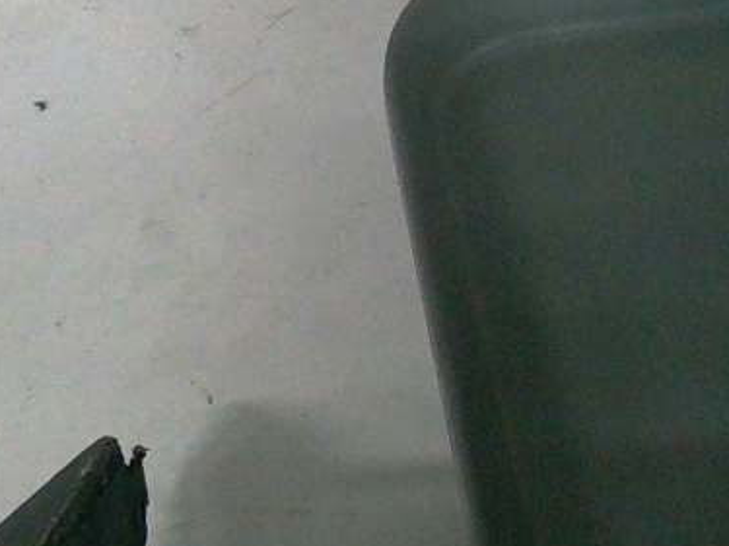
* **the point at (693,203) depth value:** 0.13 m
* **the point at (168,432) to the point at (693,203) straight line:** 0.09 m
* **the point at (51,496) distance to camera:** 0.08 m
* **depth at the point at (18,210):** 0.14 m
* **the point at (685,220) distance from lens:** 0.13 m
